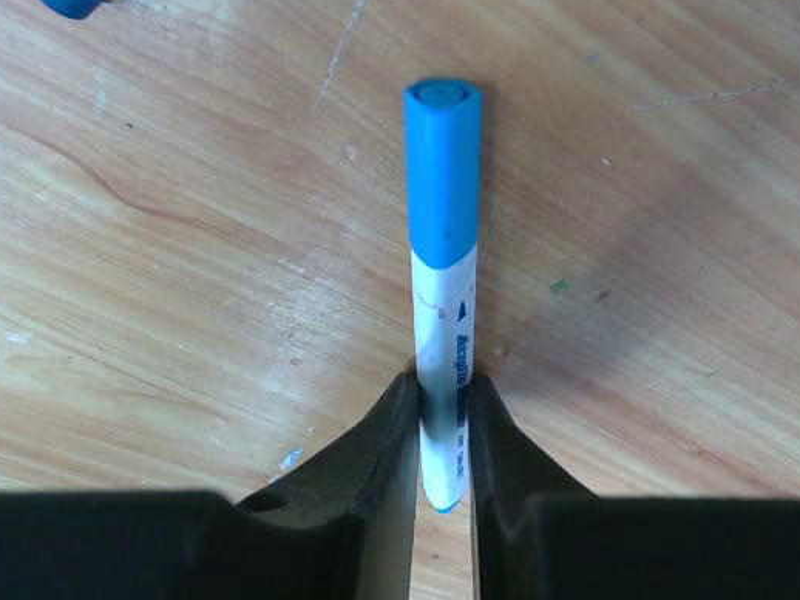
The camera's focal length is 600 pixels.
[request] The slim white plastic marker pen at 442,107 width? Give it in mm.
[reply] 12
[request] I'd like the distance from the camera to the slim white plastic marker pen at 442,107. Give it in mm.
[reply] 90
